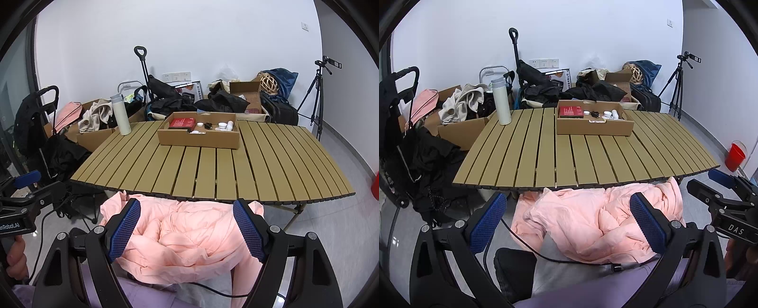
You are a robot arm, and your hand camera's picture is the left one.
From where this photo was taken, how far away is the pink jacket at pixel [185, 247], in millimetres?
213 mm, roughly.

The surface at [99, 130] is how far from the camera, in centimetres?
About 80.3 cm from the camera.

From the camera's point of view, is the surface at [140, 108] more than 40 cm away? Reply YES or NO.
YES.

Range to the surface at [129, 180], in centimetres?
It's roughly 43.9 cm from the lens.

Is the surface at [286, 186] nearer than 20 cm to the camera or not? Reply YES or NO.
NO.

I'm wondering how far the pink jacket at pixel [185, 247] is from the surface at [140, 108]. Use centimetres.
100.6 cm or so.

